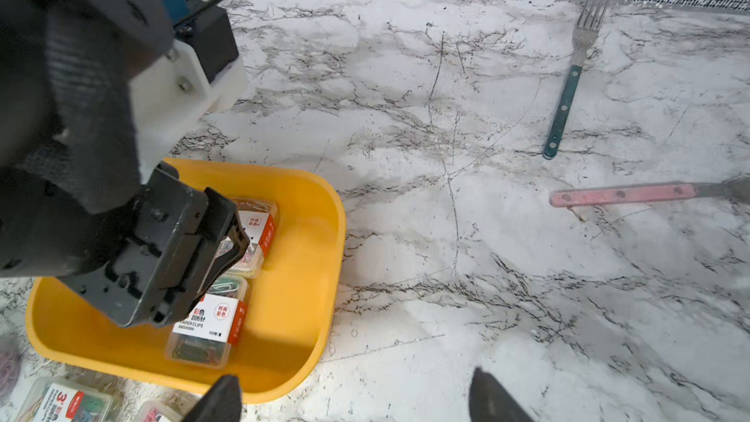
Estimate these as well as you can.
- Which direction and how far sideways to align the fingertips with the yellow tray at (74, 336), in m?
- That's 0.237 metres left.
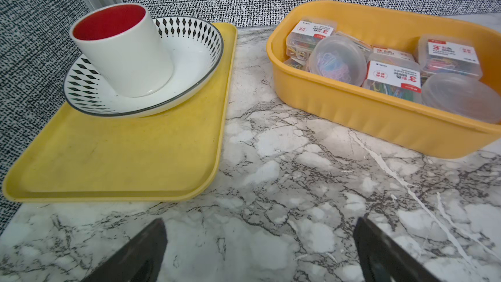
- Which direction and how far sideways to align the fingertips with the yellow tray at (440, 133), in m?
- That's 0.157 metres right.
